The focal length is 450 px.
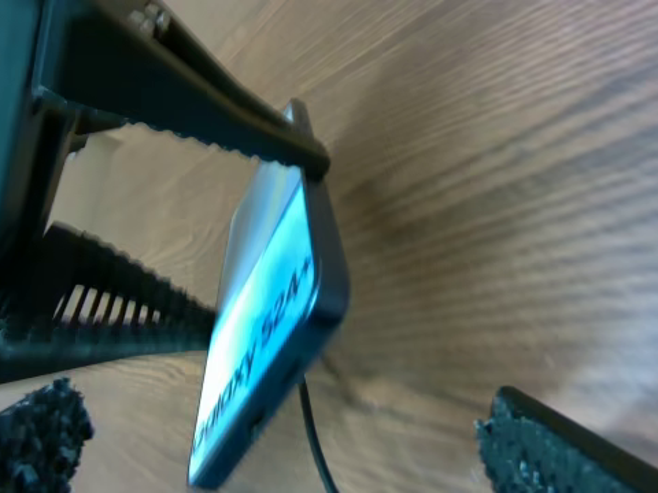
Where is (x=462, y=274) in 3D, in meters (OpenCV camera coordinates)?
(0.059, 0.013, 0.204)

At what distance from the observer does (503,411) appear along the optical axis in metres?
0.093

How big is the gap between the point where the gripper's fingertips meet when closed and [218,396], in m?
0.032

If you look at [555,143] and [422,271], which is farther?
[422,271]

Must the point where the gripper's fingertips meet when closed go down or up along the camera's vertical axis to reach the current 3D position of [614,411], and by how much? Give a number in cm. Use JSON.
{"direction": "down", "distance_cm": 1.9}

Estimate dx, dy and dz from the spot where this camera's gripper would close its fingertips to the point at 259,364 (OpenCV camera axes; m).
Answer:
(-0.007, -0.008, 0.003)

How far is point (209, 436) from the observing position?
11.1 cm

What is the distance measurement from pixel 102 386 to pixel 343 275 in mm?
549

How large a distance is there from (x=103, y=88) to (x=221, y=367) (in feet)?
0.264

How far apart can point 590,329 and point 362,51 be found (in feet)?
0.759

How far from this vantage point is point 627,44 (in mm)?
180

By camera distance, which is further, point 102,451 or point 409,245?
point 102,451

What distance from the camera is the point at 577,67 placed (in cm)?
19.2

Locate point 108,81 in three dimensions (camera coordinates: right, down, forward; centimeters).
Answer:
(-4.5, -3.4, 8.6)

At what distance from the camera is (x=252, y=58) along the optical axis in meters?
0.452

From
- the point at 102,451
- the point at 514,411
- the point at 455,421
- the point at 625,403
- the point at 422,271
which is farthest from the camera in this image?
the point at 102,451

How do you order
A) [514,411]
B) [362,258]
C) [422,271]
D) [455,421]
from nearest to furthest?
[514,411] → [455,421] → [422,271] → [362,258]

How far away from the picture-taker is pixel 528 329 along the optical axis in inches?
6.96

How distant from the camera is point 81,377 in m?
0.608

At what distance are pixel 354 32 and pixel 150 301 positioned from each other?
0.255 meters

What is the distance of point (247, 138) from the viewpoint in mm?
111

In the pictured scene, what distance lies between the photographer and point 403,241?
23.5 centimetres

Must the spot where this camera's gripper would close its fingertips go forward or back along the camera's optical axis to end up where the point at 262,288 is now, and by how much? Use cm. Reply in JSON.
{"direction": "forward", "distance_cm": 2.7}

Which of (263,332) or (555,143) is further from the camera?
(555,143)

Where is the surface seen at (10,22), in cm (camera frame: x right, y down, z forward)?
(-5.8, -4.1, 7.5)

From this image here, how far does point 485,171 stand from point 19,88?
184 millimetres

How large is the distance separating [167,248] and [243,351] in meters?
0.402
